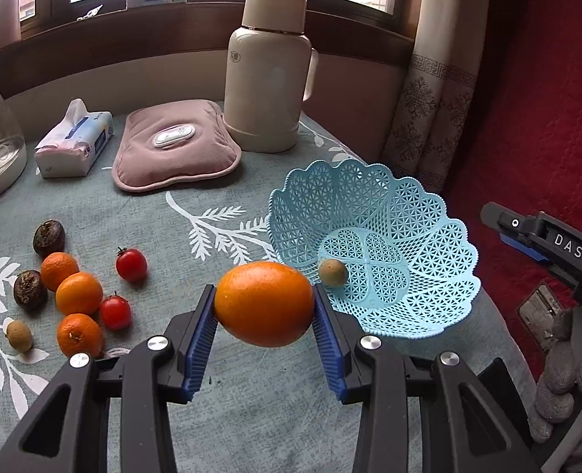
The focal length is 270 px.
Out of the point at (302, 58) and the point at (381, 6), the one further from the camera is the point at (381, 6).
Out of the point at (122, 255) and the point at (440, 136), the one further from the camera is the point at (440, 136).
Out of the point at (378, 148) and the point at (408, 320), the one further from the camera is the point at (378, 148).
Seen from the camera, the point at (124, 431) lies at a depth of 3.9 cm.
